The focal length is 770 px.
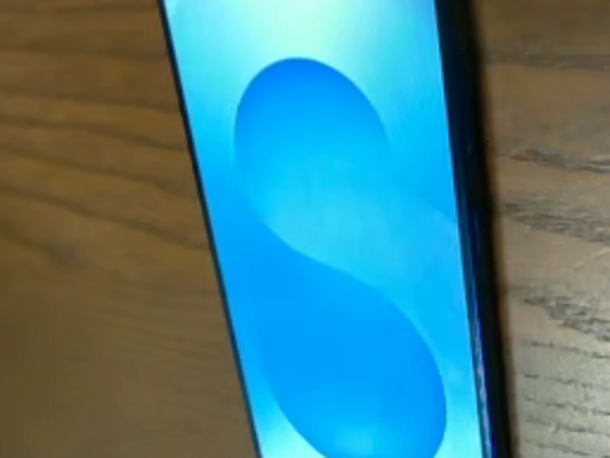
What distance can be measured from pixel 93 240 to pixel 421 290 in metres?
0.121

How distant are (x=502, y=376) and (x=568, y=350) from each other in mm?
17

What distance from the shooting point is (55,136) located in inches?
9.33

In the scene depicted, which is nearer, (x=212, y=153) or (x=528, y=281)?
(x=528, y=281)

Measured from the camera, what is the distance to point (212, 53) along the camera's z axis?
17.7 cm

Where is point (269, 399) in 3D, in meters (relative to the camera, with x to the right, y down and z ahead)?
(-0.009, 0.046, 0.205)

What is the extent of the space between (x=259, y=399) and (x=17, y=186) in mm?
113

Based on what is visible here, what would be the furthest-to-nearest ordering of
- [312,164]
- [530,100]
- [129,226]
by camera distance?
[129,226]
[312,164]
[530,100]

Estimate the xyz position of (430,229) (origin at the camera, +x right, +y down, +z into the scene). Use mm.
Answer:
(26, 0, 155)

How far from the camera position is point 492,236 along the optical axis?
0.157 metres

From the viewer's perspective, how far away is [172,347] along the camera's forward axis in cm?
23.7

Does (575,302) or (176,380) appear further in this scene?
(176,380)

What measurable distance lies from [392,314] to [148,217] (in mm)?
86

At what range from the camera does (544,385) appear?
160 mm

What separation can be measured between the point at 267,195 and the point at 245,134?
0.015m

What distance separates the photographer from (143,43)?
0.661 ft

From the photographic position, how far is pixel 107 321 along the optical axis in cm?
25.3

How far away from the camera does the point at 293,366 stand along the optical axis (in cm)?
19.4

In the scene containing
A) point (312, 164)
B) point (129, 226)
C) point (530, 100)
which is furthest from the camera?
point (129, 226)

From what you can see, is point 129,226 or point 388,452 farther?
point 129,226

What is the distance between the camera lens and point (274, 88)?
169mm

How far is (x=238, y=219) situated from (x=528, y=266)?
71mm

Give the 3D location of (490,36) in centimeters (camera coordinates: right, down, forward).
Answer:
(3.5, -3.6, 14.4)
